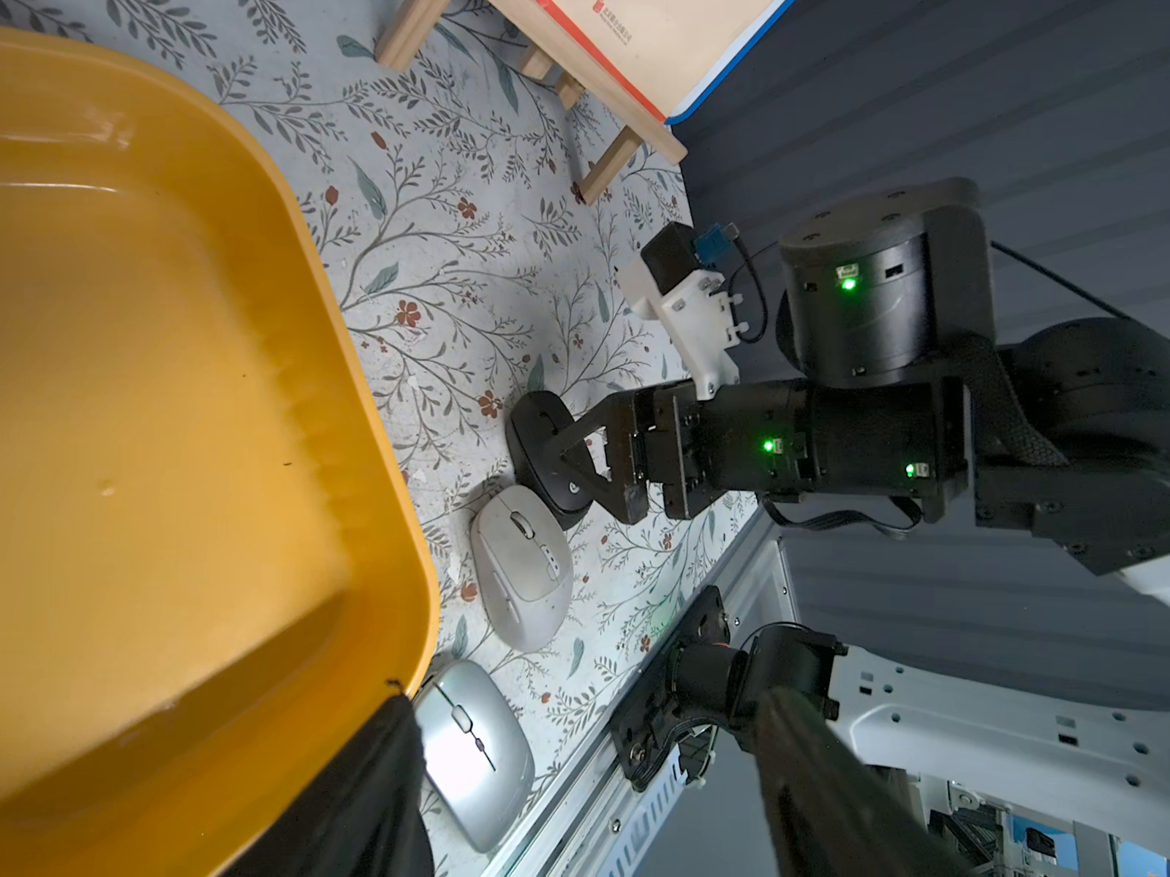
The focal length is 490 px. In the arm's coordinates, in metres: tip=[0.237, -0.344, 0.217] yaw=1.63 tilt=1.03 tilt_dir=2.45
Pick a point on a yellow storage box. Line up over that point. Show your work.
Yellow storage box: at (111, 417)
Spot straight below the gripper: (262, 623)
Error right in the picture ≈ -0.062 m
Error up in the picture ≈ 0.078 m
Picture right, in the arm's axes = (cos(yaw), sin(yaw)) = (cos(1.63), sin(1.63)) = (-0.059, 0.998)
Picture up, in the arm's axes = (-sin(yaw), cos(yaw)) = (-0.998, -0.059)
Move = error right · picture right + error up · picture up = -0.062 · (-0.059, 0.998) + 0.078 · (-0.998, -0.059) = (-0.074, -0.066) m
New position = tip + move = (0.237, -0.344) + (-0.074, -0.066) = (0.163, -0.410) m
Distance to move = √((-0.074)² + (-0.066)²) = 0.099 m
Lined up already (within 0.02 m)? 0.099 ≥ 0.02, so no
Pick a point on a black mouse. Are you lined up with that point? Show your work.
Black mouse: at (538, 448)
Spot straight below the gripper: (262, 623)
Error right in the picture ≈ 0.143 m
Error up in the picture ≈ 0.092 m
Picture right, in the arm's axes = (cos(yaw), sin(yaw)) = (cos(1.63), sin(1.63)) = (-0.059, 0.998)
Picture up, in the arm's axes = (-sin(yaw), cos(yaw)) = (-0.998, -0.059)
Move = error right · picture right + error up · picture up = 0.143 · (-0.059, 0.998) + 0.092 · (-0.998, -0.059) = (-0.100, 0.137) m
New position = tip + move = (0.237, -0.344) + (-0.100, 0.137) = (0.137, -0.207) m
Distance to move = √((-0.100)² + 0.137²) = 0.170 m
Lined up (within 0.02 m)? 0.170 ≥ 0.02, so no
